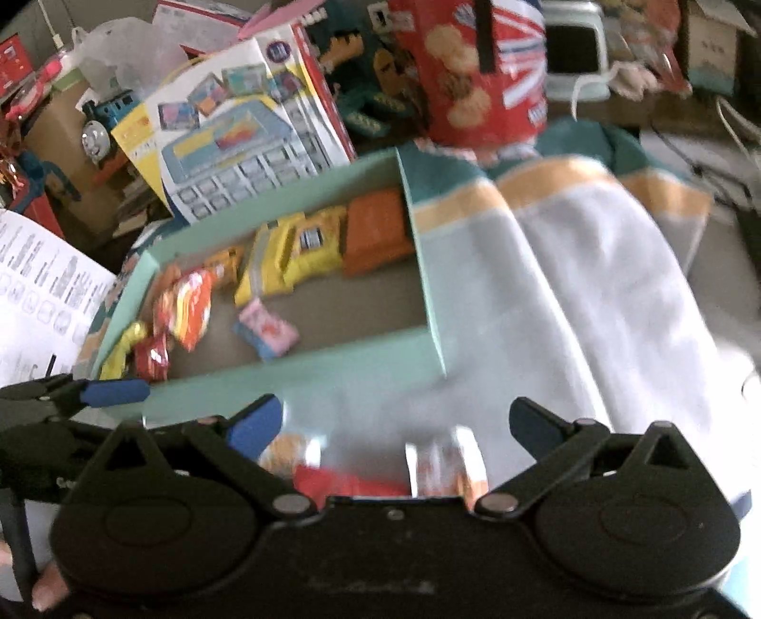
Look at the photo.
Question: Need the farther of the red biscuit tin and the pale green box from the camera.
A: the pale green box B: the red biscuit tin
Answer: B

Question: Looking at the pink-and-blue packet, how wide is it?
A: 0.023 meters B: 0.059 meters C: 0.037 meters D: 0.096 meters
Answer: C

Question: Can you estimate how far the white-and-orange cloth near (571, 286) is from the pink-and-blue packet near (267, 329)?
A: 0.550 meters B: 0.265 meters
Answer: B

